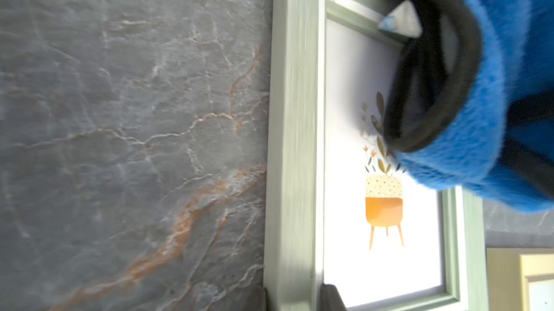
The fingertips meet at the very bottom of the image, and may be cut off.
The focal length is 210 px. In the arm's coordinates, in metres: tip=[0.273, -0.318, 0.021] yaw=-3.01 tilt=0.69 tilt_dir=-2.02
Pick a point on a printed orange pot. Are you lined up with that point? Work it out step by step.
Printed orange pot: pixel (384, 214)
Spot straight below the gripper: (285, 297)
Gap right in the picture ≈ 0.067 m
Gap up in the picture ≈ 0.033 m
Picture right, in the arm's axes = (cos(yaw), sin(yaw)) = (cos(-3.01), sin(-3.01)) = (-0.991, -0.131)
Picture up, in the arm's axes = (-sin(yaw), cos(yaw)) = (0.131, -0.991)
Move = gap right · picture right + gap up · picture up = 0.067 · (-0.991, -0.131) + 0.033 · (0.131, -0.991) = (-0.062, -0.041) m
Target = tip + move = (0.273, -0.318) + (-0.062, -0.041) = (0.211, -0.359) m
Distance to move = √((-0.062)² + (-0.041)²) = 0.074 m
Lined up (within 0.02 m)? 0.074 ≥ 0.02, so no
